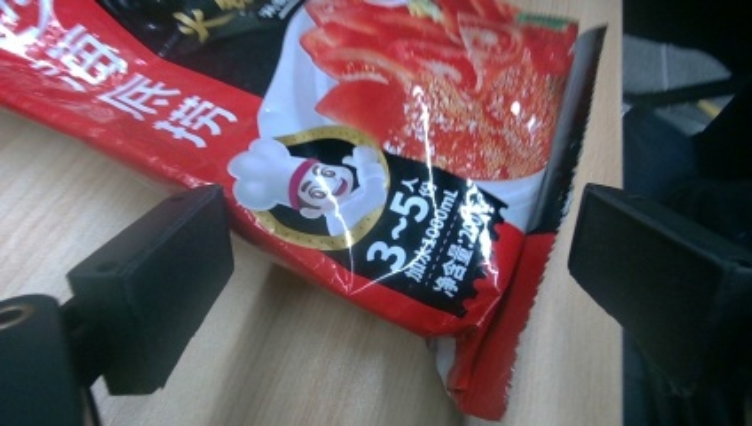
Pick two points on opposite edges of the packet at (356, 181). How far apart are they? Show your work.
Actual size ≈ 13.1 cm
Edges: (37, 119), (531, 216)
Size in the image = √((531 − 37)² + (216 − 119)²) = 503 px
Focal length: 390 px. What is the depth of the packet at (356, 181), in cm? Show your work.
Depth = focal length × actual size / size in the image = 390 × 13.1 / 503 = 10.2 cm
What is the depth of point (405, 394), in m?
0.11
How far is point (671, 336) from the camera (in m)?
0.07
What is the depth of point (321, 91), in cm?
11.8
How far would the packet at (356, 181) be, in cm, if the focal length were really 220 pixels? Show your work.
Depth = focal length × actual size / size in the image = 220 × 13.1 / 503 = 5.7 cm
